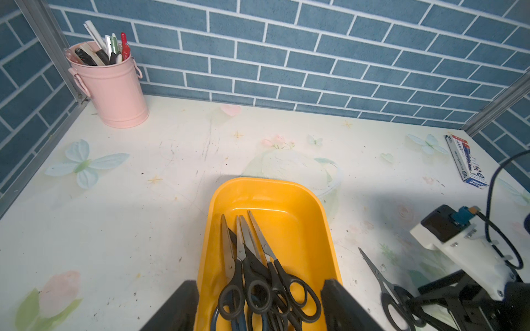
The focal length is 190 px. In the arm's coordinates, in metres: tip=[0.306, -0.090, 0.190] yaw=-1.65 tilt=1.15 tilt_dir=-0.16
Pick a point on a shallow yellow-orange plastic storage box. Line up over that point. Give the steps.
Shallow yellow-orange plastic storage box: pixel (286, 198)
Where the gripper would land: (233, 312)
Gap right in the picture ~ 0.076 m
Gap up in the picture ~ 0.151 m
Picture right, in the arm's axes = (cos(yaw), sin(yaw)) = (cos(-1.65), sin(-1.65)) = (-0.079, -0.997)
Picture up, in the arm's axes = (-sin(yaw), cos(yaw)) = (0.997, -0.079)
Move = gap right * picture right + gap up * picture up = 0.076 * (-0.079, -0.997) + 0.151 * (0.997, -0.079) = (0.145, -0.088) m
New position = tip + move = (0.306, -0.090) + (0.145, -0.088) = (0.451, -0.178) m
Distance to move = sqrt(0.145**2 + (-0.088)**2) = 0.170 m
Lined up already (within 0.02 m)? 0.170 >= 0.02, so no
